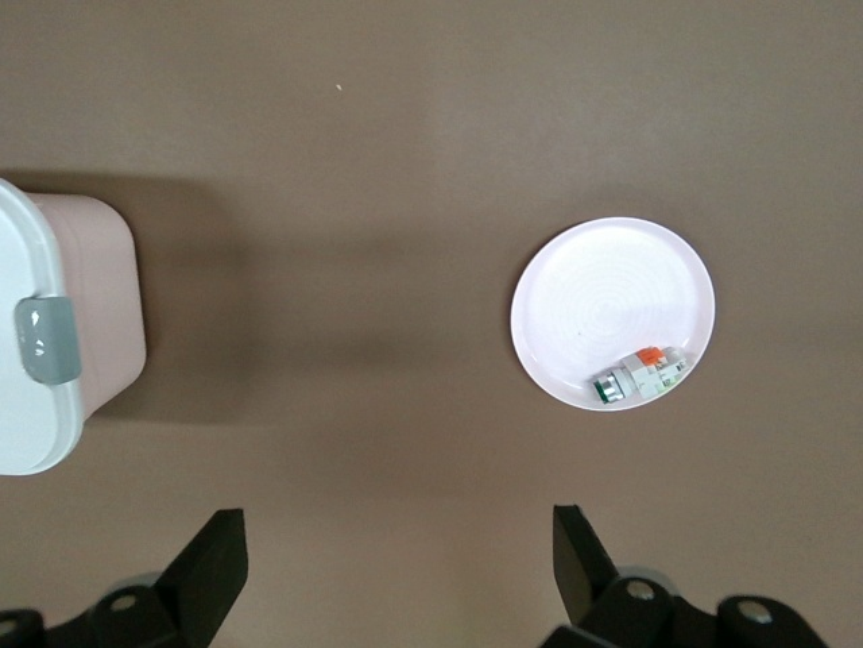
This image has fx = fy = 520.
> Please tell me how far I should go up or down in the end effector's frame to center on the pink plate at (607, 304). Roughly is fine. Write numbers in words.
up: four centimetres
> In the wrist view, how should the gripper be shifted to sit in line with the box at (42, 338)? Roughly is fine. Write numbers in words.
left: twenty-seven centimetres, up: three centimetres
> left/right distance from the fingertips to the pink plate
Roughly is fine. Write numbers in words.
right: eighteen centimetres
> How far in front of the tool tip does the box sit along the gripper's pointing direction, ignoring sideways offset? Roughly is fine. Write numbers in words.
twenty-two centimetres
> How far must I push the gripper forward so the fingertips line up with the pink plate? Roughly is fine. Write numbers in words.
thirty-three centimetres
